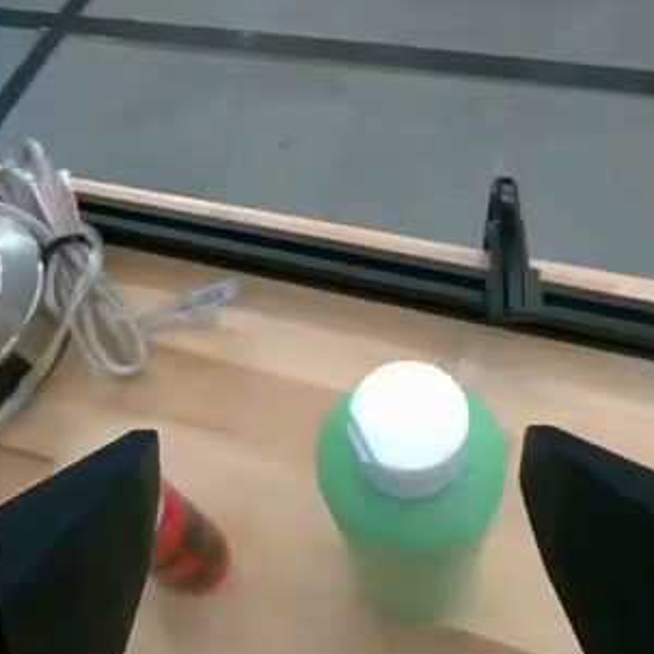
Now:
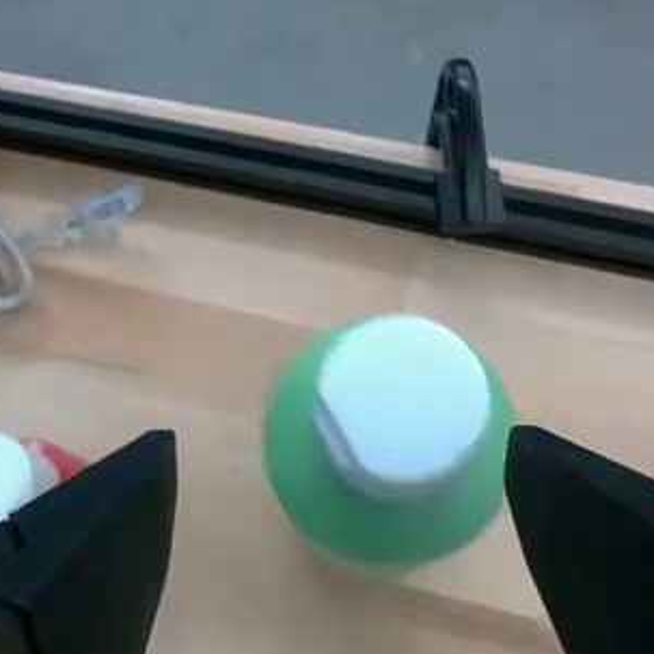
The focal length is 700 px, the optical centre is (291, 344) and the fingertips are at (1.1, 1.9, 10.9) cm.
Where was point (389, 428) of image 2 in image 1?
[398, 433]
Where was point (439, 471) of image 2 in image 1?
[433, 464]
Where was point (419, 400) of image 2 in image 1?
[421, 415]
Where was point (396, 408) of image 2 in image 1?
[404, 420]
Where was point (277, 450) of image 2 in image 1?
[326, 471]
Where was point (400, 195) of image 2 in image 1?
[454, 289]
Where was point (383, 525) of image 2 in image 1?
[401, 515]
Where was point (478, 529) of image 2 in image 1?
[482, 527]
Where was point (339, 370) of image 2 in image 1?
[366, 393]
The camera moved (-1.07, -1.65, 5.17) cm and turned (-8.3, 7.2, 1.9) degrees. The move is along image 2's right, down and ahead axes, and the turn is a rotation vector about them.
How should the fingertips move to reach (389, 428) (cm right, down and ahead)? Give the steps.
Match in image 1: (398, 433)
Lens distortion: small
Without the rotation = (398, 433) rotated by (8.3, -7.2, -1.9) degrees = (310, 329)
Disparity in y = 329 − 428 = -99 px
Pixels from centre = 329 − 344 = -15 px
Depth = (focal length × move down − pixels from centre × move ahead) / disparity = (700 × (-1.65) − (-15) × 5.17) / (-99) = (-1155 − (-77.55)) / (-99) = -1077.45 / (-99) = 10.9 cm
Right of the camera = (x − centre x) × depth / focal length = (389 − 291) × 10.9 / 700 = 1.5 cm
Down from the camera = (y − centre y) × depth / focal length = (428 − 344) × 10.9 / 700 = 1.3 cm
From the fingertips = (right, down, depth) − fingertips = (1.5, 1.3, 10.9) − (1.1, 1.9, 10.9) = (0.4, -0.6, 0.0) cm
Between the fingers? yes
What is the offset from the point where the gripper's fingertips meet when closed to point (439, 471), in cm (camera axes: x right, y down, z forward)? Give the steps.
Match in image 1: (433, 464)
Lens distortion: small
Without the rotation = (433, 464) rotated by (8.3, -7.2, -1.9) degrees = (344, 357)
Disparity in y = 357 − 471 = -114 px
Pixels from centre = 357 − 344 = 13 px
Depth = (focal length × move down − pixels from centre × move ahead) / disparity = (700 × (-1.65) − 13 × 5.17) / (-114) = (-1155 − 67.21) / (-114) = -1222.21 / (-114) = 10.7 cm
Right of the camera = (x − centre x) × depth / focal length = (439 − 291) × 10.7 / 700 = 2.3 cm
Down from the camera = (y − centre y) × depth / focal length = (471 − 344) × 10.7 / 700 = 1.9 cm
From the fingertips = (right, down, depth) − fingertips = (2.3, 1.9, 10.7) − (1.1, 1.9, 10.9) = (1.2, 0.0, -0.2) cm
Between the fingers? yes
